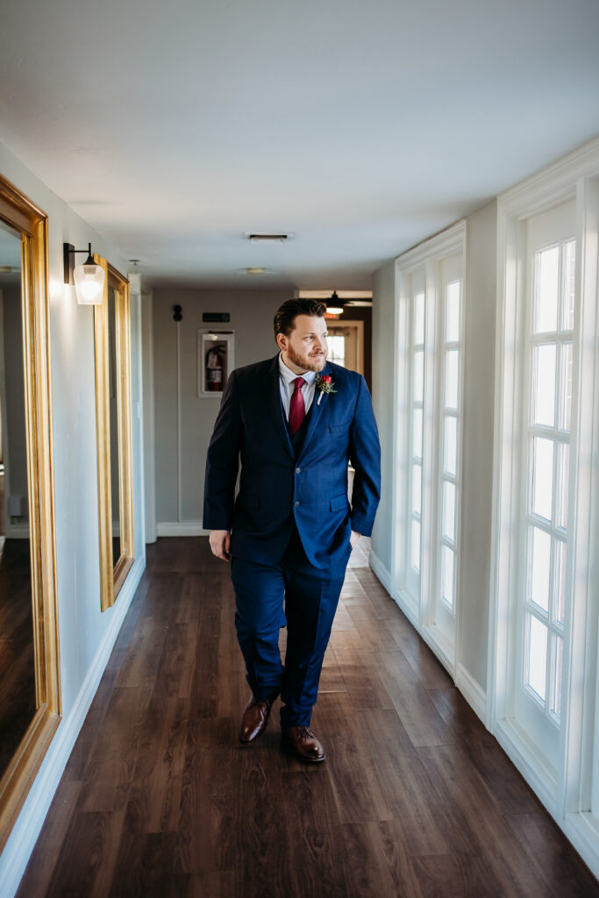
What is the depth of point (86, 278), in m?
3.094
